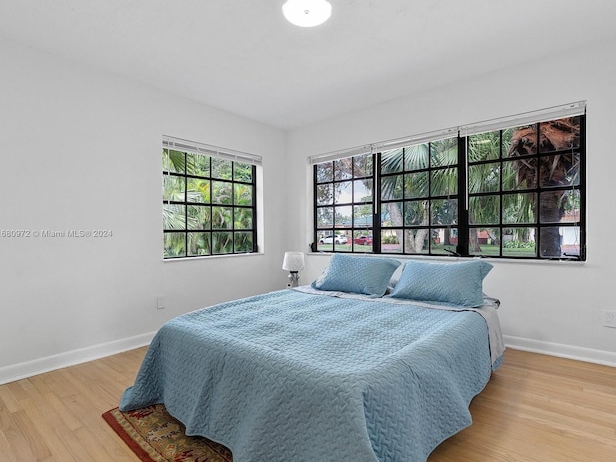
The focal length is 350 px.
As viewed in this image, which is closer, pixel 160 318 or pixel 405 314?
pixel 405 314

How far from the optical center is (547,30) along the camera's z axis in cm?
259

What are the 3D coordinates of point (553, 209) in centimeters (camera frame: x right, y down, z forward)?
(213, -19, 308)

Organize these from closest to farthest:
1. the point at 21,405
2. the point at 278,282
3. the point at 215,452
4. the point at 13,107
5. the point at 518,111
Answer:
the point at 215,452, the point at 21,405, the point at 13,107, the point at 518,111, the point at 278,282

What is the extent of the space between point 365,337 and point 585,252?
7.30 feet

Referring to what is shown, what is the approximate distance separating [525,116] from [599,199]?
0.90 meters

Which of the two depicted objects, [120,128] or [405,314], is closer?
[405,314]

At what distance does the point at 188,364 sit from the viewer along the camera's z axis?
1.86 meters

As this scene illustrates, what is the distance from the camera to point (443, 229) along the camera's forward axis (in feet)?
12.0

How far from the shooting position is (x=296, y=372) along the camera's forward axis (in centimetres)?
145

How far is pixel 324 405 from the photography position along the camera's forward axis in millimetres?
1308

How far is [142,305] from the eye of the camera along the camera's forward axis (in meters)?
3.38

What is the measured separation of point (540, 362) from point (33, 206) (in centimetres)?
418

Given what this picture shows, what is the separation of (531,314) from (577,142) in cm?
150

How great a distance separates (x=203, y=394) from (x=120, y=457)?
477 mm

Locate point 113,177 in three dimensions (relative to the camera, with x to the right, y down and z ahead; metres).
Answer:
(-1.77, -0.48, 3.18)

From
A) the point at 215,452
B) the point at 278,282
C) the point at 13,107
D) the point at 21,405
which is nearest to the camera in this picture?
the point at 215,452

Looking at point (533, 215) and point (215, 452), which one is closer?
point (215, 452)

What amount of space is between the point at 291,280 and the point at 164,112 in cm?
220

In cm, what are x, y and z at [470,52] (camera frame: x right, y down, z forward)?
(131, -144, 288)

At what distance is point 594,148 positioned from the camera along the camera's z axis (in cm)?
282

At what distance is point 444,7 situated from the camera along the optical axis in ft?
7.53

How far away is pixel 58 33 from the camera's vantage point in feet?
8.32
